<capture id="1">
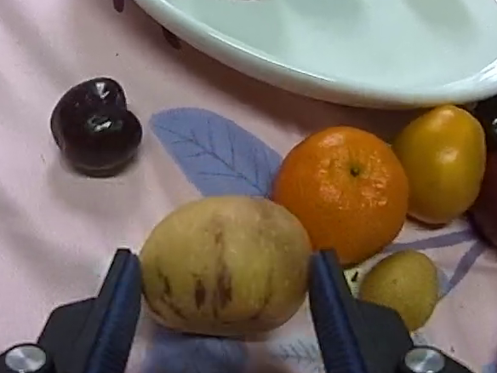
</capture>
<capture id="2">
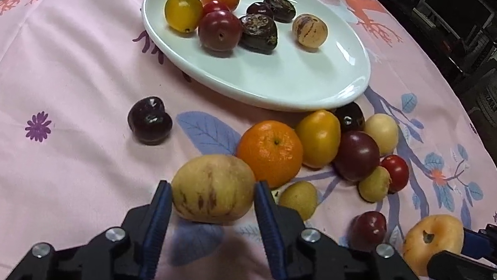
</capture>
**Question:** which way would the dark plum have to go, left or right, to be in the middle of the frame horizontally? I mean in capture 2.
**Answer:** right

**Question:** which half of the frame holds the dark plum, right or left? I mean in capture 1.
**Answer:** left

